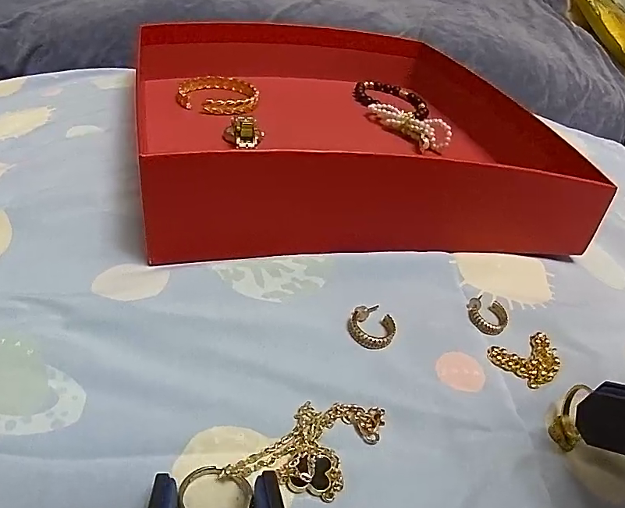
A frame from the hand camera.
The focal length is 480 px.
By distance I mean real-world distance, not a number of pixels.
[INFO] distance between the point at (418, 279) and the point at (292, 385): 8 cm.
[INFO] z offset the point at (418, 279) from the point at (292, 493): 9 cm.
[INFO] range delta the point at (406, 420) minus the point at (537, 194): -7 cm.
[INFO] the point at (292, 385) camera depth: 15 cm.
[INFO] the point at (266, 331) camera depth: 17 cm.
